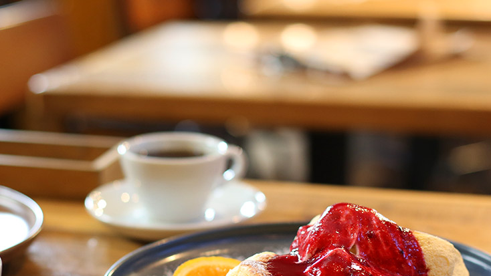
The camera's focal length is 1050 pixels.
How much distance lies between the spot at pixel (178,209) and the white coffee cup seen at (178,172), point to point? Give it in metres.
0.033
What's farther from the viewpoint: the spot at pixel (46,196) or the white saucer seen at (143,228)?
spot at pixel (46,196)
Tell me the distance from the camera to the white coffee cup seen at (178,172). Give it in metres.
0.835
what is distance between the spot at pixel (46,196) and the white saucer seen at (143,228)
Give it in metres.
0.166
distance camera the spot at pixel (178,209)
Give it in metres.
0.850
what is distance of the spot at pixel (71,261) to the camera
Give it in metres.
0.807
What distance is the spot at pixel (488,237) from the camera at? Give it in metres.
0.842
